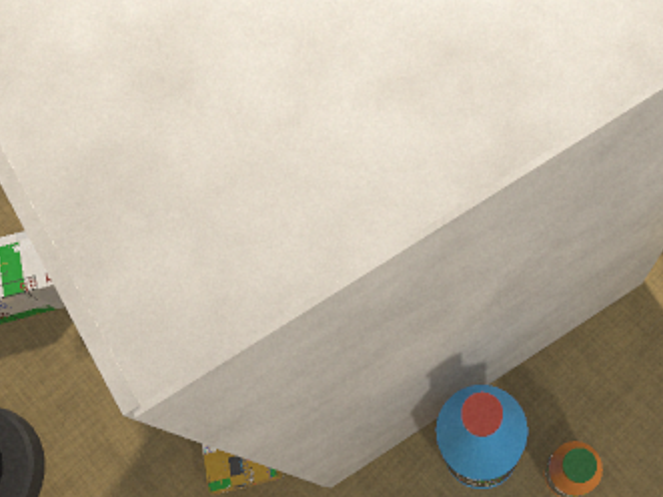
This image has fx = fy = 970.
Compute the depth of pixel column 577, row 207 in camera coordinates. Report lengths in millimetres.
Approx. 553 millimeters.

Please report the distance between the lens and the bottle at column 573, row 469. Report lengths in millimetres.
Approx. 843 millimeters.

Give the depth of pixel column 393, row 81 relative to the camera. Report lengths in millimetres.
Approx. 464 millimeters.

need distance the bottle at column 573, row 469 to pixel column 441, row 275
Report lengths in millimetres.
Approx. 405 millimeters.

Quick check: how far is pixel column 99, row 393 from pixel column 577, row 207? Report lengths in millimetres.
Approx. 654 millimeters.

